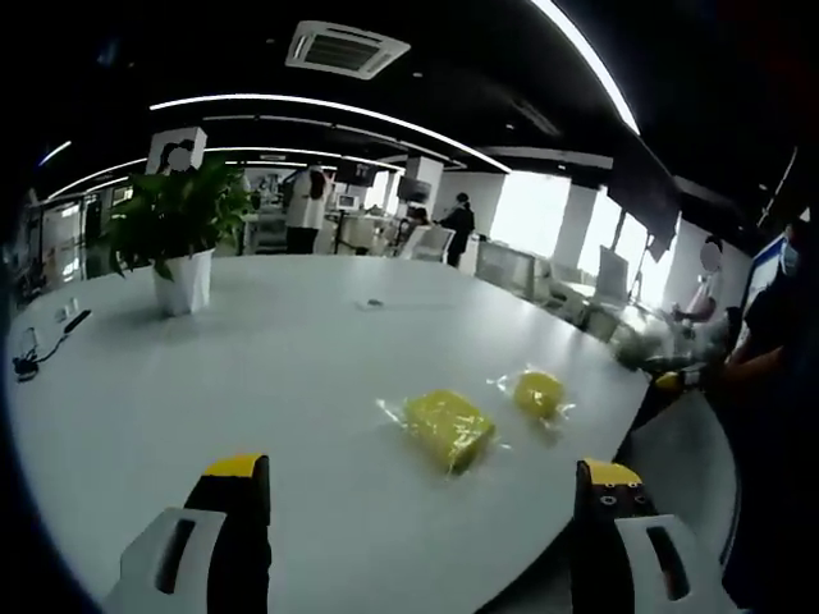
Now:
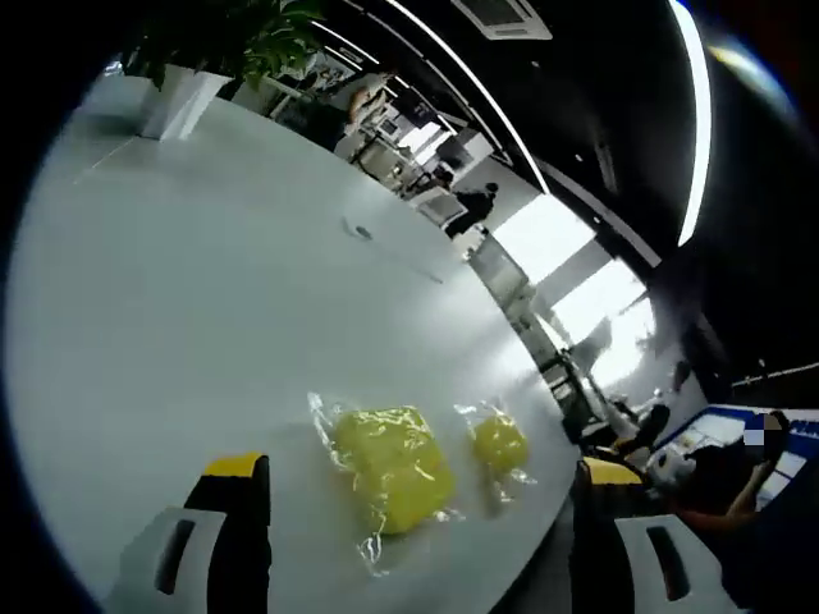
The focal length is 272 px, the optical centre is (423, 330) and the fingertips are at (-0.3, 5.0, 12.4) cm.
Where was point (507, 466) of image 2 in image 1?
[550, 406]
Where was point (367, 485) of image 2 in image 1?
[432, 440]
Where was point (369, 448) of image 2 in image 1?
[424, 417]
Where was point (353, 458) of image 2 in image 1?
[418, 427]
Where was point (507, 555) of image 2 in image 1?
[567, 473]
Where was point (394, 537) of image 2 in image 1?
[460, 469]
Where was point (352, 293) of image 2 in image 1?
[388, 345]
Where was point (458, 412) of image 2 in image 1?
[496, 385]
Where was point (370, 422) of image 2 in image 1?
[420, 403]
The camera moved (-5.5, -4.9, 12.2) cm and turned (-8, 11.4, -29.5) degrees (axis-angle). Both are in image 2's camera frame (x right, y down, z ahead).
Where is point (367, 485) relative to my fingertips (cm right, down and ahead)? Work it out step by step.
Same point in image 1: (432, 440)
Lens distortion: too large to triangulate
Depth: about 15.0 cm
Right of the camera: about -3.5 cm
Down from the camera: about 9.8 cm
Offset = (right, down, depth) - fingertips = (-3.5, 9.8, 15.0) - (-0.3, 5.0, 12.4) = (-3.2, 4.8, 2.6) cm
Between the fingers? no
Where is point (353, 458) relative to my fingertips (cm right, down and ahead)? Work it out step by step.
Same point in image 1: (418, 427)
Lens distortion: too large to triangulate
Depth: about 15.9 cm
Right of the camera: about -4.5 cm
Down from the camera: about 8.3 cm
Offset = (right, down, depth) - fingertips = (-4.5, 8.3, 15.9) - (-0.3, 5.0, 12.4) = (-4.2, 3.3, 3.5) cm
Between the fingers? no
